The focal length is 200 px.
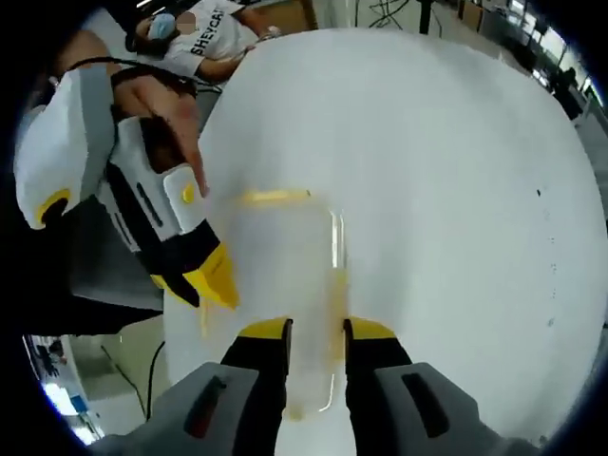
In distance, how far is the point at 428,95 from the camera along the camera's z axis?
0.741ft

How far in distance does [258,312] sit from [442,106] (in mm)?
381

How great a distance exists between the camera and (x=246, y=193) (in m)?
0.241

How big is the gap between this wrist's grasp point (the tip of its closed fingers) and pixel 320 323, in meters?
0.069

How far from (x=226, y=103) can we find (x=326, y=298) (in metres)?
0.383

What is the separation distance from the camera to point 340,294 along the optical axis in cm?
18.9

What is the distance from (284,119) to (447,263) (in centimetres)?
28.2

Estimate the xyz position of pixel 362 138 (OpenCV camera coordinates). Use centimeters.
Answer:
(6.4, -11.6, 22.6)

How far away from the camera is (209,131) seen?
29.5cm

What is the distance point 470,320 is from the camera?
0.494 feet

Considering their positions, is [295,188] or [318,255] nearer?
[318,255]

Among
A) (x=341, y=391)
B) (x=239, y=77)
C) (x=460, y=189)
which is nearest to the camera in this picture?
(x=341, y=391)

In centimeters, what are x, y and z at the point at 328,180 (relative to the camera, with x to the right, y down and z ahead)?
(1.9, -5.7, 22.1)

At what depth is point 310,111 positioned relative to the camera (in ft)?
0.833

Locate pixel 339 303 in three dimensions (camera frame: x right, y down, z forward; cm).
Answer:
(2.8, 7.1, 18.7)

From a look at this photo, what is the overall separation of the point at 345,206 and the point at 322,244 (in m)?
0.047

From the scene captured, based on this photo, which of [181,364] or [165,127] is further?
[181,364]

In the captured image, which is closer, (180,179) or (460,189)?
(180,179)

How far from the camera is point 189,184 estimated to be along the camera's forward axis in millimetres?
77

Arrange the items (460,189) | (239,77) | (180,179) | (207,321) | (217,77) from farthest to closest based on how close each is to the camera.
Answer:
(217,77) > (239,77) > (207,321) > (460,189) > (180,179)

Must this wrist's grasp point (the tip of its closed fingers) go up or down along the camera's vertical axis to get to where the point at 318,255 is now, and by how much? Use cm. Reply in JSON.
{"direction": "up", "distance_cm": 3.1}

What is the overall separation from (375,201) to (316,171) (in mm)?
76

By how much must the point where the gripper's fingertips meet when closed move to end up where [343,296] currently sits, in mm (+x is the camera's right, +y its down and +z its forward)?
(20, 9, 61)

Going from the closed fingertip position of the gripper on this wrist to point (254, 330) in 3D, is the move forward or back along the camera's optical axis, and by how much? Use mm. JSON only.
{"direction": "back", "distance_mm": 39}

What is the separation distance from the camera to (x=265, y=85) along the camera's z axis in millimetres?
298

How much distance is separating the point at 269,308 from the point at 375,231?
0.137m

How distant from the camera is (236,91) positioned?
31.4 cm
